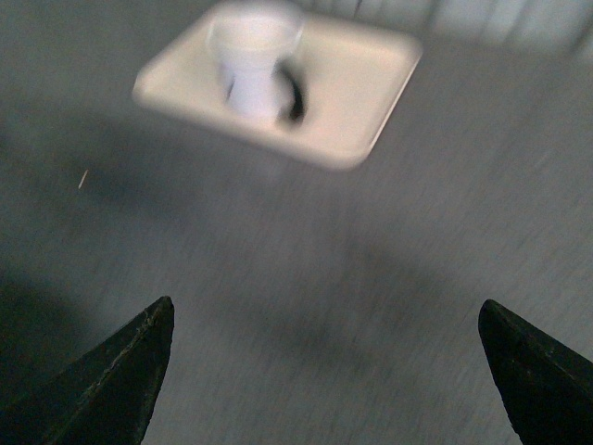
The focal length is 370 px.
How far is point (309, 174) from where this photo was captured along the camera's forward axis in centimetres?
37.0

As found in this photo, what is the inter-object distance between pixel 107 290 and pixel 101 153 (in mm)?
173

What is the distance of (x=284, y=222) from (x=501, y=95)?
30.4 centimetres

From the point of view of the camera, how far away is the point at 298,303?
0.968 feet

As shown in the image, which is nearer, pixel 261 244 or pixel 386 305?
pixel 386 305

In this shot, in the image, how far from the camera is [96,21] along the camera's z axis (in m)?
0.564

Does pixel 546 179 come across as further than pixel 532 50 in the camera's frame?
No

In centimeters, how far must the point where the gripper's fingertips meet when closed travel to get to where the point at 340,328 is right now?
19.2

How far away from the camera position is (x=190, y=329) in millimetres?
286

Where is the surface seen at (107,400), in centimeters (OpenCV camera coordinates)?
(-3.6, 3.3, 7.0)

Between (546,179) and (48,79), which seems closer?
(546,179)

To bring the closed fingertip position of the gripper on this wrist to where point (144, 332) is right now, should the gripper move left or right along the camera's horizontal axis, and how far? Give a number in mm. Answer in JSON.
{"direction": "left", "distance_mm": 42}

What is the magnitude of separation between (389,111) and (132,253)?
303 mm

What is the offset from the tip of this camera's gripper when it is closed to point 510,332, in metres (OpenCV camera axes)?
(0.042, 0.002, -0.015)

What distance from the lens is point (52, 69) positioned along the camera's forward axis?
1.622 feet

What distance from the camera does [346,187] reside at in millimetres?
359

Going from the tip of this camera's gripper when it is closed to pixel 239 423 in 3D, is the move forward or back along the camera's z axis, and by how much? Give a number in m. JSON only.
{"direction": "forward", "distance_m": 0.148}

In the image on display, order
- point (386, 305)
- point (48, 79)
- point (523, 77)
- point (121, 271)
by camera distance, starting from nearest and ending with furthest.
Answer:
point (386, 305), point (121, 271), point (523, 77), point (48, 79)

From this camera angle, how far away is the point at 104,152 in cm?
40.2

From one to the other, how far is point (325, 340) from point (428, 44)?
0.424m

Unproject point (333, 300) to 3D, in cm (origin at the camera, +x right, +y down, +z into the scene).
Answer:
(2.9, 5.9, 29.6)

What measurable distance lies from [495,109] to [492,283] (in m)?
0.221

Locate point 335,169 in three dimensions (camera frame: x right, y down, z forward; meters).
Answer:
(0.039, -0.058, 0.372)

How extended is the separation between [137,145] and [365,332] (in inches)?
12.28

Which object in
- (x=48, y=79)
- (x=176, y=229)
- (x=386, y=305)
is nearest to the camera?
(x=386, y=305)

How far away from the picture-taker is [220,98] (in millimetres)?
442

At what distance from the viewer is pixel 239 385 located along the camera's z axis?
0.859ft
